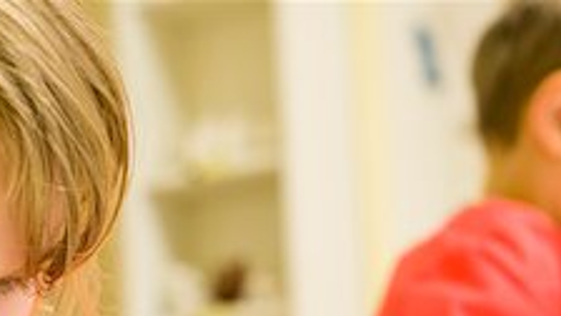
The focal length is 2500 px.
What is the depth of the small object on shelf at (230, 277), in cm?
264.3
